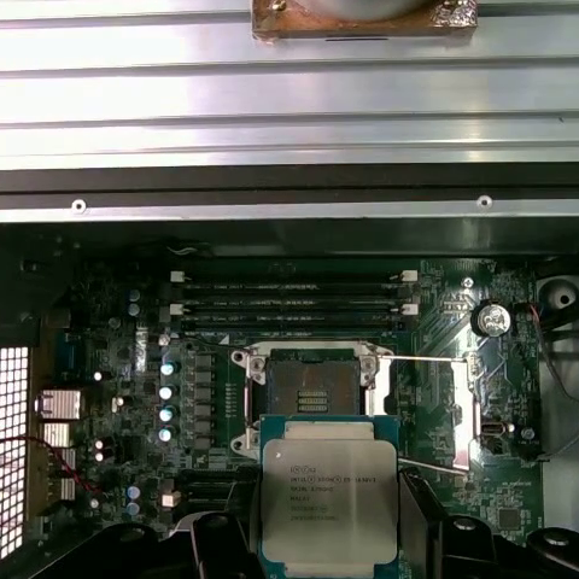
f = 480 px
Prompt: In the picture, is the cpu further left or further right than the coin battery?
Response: left

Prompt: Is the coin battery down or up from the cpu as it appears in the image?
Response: up

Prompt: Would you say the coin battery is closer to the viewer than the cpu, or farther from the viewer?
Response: farther

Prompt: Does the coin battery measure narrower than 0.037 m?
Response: yes

